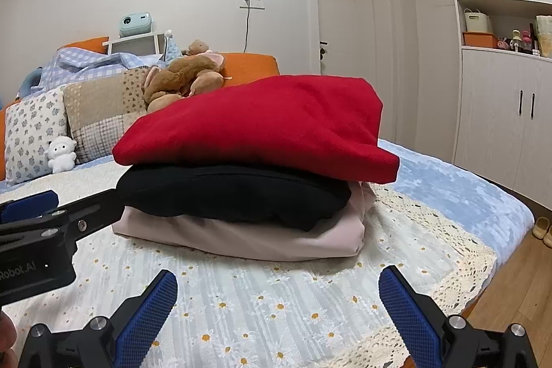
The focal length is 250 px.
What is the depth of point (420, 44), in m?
1.713
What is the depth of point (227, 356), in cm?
14.5
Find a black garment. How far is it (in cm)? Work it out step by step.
Pixel: (234, 194)
Edge pixels: (230, 221), (236, 165)
Size in pixels = √((236 - 230)² + (221 - 165)²) = 56 px
Actual size ≈ 5.0 cm
Depth = focal length × actual size / size in pixels = 250 × 5.0 / 56 = 22.3 cm
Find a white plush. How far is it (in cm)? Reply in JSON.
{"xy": [65, 157], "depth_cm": 69.3}
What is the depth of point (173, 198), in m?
0.218
